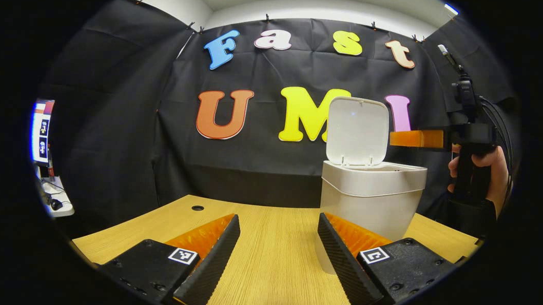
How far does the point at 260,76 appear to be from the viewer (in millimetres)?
764

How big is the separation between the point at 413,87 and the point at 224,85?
107.3 centimetres

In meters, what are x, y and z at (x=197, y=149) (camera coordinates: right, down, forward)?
(-0.360, -0.015, 0.739)

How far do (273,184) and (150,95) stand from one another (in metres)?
0.84

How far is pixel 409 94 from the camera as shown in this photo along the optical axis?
617 mm

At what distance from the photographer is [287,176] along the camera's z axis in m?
0.68

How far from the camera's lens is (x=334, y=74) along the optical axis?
726 millimetres

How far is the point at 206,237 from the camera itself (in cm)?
9.6

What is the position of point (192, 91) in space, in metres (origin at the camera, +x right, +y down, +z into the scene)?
(-0.441, -0.375, 0.769)

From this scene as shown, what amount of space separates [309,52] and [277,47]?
186 millimetres

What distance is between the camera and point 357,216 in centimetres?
21.1

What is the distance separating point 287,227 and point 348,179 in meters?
0.36

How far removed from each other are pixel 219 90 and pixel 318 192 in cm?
75.0

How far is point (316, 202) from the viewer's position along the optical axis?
67.3 cm

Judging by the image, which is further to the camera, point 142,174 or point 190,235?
point 142,174

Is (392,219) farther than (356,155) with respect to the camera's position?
No

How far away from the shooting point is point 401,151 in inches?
25.32

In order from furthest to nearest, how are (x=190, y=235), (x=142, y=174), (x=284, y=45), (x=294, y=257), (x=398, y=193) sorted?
(x=284, y=45) → (x=142, y=174) → (x=294, y=257) → (x=398, y=193) → (x=190, y=235)

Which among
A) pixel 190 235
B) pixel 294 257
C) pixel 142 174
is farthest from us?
pixel 142 174

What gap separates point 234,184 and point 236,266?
1.499 feet

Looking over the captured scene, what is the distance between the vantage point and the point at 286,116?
73.2 centimetres

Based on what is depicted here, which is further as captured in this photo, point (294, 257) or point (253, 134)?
point (253, 134)

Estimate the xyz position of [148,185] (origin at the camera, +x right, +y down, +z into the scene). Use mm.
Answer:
(-623, 194, 641)
